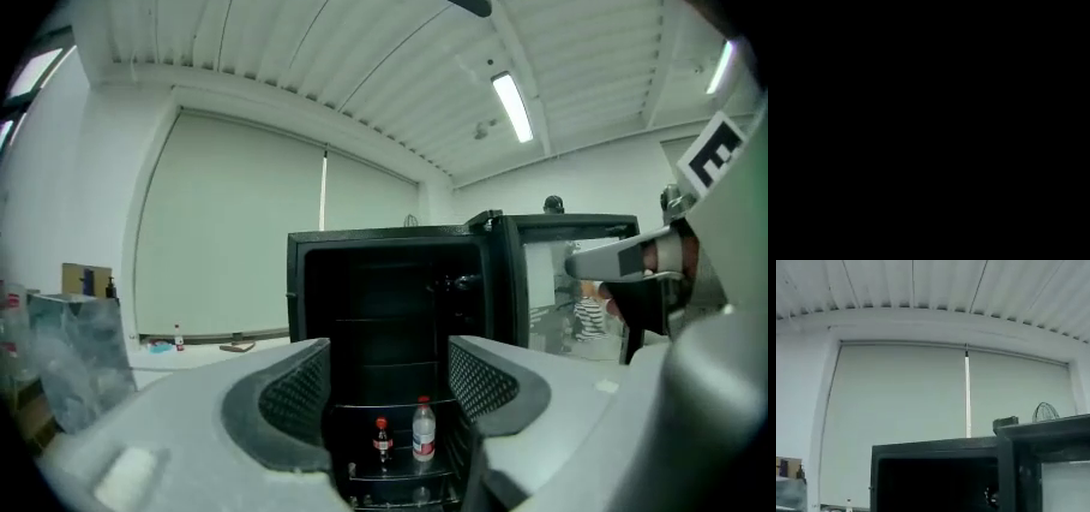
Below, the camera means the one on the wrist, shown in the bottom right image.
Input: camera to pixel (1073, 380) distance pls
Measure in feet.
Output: Approx. 7.6ft
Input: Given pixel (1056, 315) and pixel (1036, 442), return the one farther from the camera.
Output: Pixel (1056, 315)
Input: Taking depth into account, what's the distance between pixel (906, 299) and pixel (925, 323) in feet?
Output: Approx. 1.3ft
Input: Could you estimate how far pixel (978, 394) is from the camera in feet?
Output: Approx. 7.1ft
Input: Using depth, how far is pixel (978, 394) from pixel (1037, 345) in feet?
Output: Approx. 4.0ft
